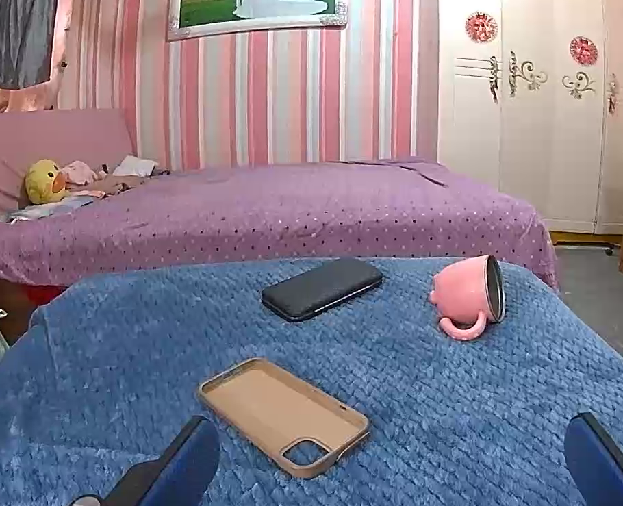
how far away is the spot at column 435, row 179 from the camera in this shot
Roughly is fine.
Around 1.7 m.
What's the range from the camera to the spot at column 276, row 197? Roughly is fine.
Around 1.4 m.
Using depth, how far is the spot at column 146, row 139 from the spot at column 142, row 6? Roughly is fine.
Around 1.1 m.
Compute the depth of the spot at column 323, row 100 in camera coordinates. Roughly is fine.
Around 3.0 m.
